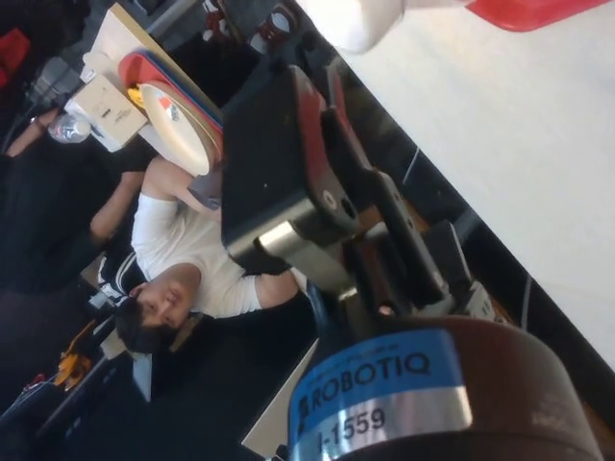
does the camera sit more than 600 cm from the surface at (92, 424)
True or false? False
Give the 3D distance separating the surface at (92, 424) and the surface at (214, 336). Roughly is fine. 126 cm
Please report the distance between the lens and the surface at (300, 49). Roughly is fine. 210 cm
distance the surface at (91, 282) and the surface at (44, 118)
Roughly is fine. 119 cm
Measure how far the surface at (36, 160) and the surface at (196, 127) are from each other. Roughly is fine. 112 cm
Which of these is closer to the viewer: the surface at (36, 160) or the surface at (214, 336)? The surface at (36, 160)
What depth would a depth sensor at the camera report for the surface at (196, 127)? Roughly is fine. 119 cm
